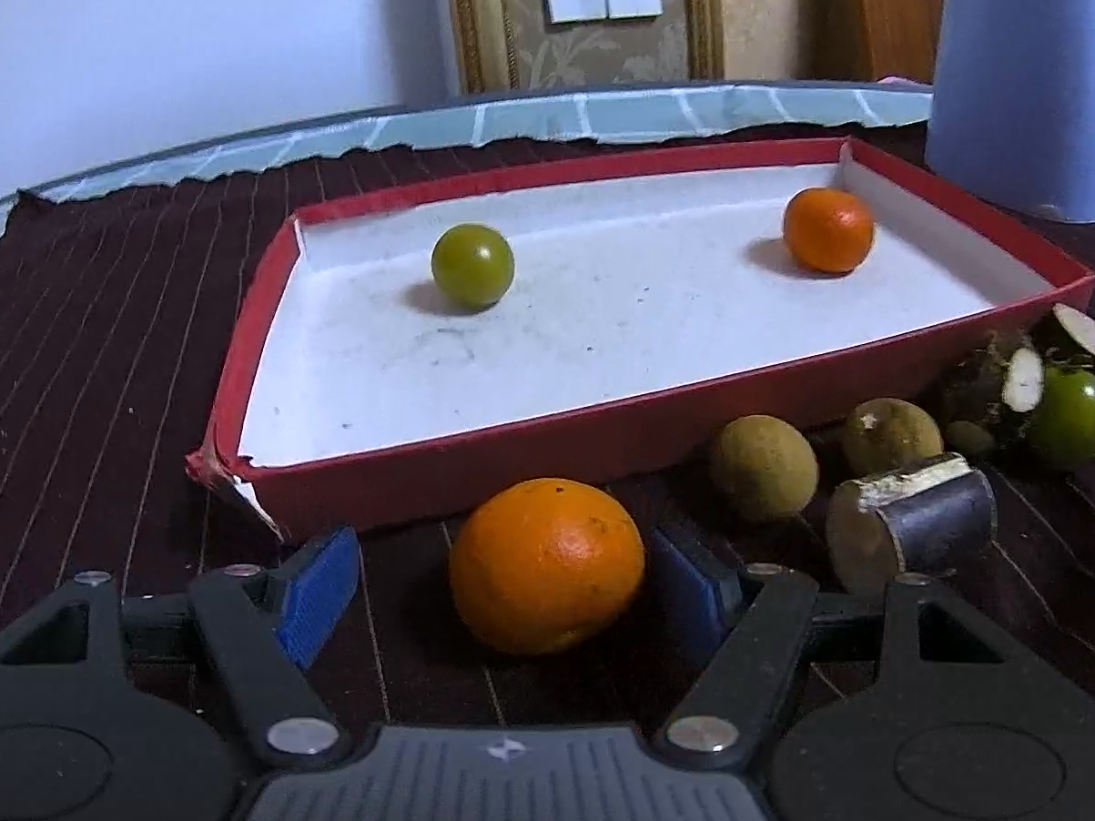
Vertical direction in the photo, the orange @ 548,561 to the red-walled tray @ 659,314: up.
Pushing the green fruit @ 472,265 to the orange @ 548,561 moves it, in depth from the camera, closer
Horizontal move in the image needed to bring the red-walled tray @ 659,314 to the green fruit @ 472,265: left.
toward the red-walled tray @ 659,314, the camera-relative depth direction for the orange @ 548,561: farther
